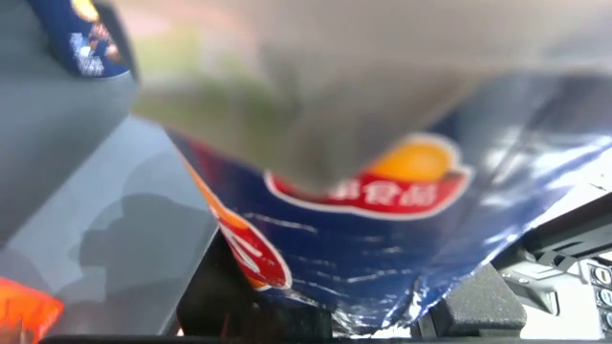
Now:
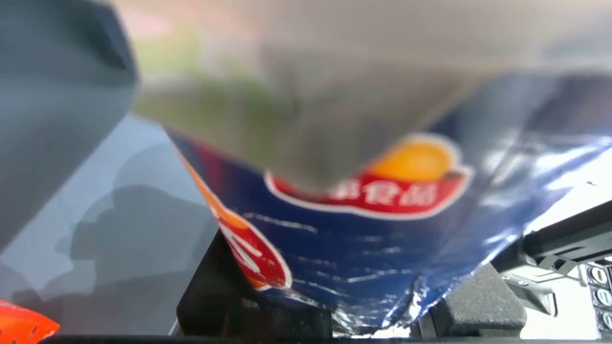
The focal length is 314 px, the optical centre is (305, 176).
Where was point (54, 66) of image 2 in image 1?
[62, 80]
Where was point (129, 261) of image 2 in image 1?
[137, 267]
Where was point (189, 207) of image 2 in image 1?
[194, 214]
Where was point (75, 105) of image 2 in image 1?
[82, 117]
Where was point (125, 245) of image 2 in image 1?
[133, 251]
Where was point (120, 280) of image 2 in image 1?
[129, 286]
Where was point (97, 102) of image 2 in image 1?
[103, 114]
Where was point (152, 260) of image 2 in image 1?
[159, 266]
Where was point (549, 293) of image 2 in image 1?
[551, 292]
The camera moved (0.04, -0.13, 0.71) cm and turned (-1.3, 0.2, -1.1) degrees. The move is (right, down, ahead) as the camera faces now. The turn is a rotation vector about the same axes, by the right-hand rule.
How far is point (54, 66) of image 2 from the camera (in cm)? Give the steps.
Match in image 1: (62, 80)
Lens distortion: small
Corrected for the turn = (62, 80) rotated by (1.3, -0.2, 1.1) degrees = (60, 67)
Parallax in x = 60 - 54 = 6 px, too small to triangulate
Estimated depth: about 27.4 cm
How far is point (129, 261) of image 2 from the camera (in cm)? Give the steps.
Match in image 1: (137, 267)
Lens distortion: small
Corrected for the turn = (137, 267) rotated by (1.3, -0.2, 1.1) degrees = (135, 256)
Parallax in x = 135 - 129 = 6 px, too small to triangulate
Estimated depth: about 21.5 cm
